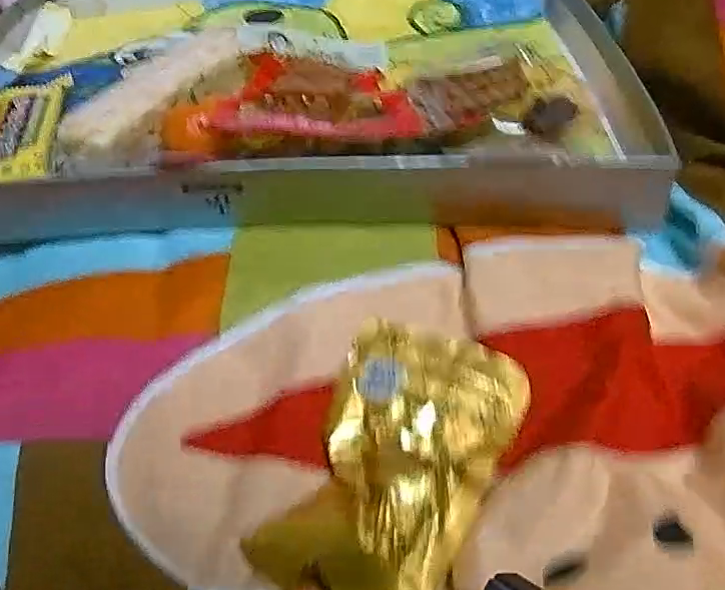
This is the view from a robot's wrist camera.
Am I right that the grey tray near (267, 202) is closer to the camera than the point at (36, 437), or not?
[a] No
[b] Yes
[a] No
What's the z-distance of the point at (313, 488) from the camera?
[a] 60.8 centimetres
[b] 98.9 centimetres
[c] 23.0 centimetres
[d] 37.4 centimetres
[c] 23.0 centimetres
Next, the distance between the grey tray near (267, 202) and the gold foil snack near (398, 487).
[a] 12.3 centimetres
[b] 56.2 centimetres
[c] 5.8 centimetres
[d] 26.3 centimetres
[a] 12.3 centimetres
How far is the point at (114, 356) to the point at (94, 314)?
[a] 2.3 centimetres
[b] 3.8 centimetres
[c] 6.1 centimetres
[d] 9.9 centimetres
[a] 2.3 centimetres
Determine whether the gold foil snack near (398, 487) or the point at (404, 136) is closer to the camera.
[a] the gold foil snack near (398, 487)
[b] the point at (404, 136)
[a] the gold foil snack near (398, 487)
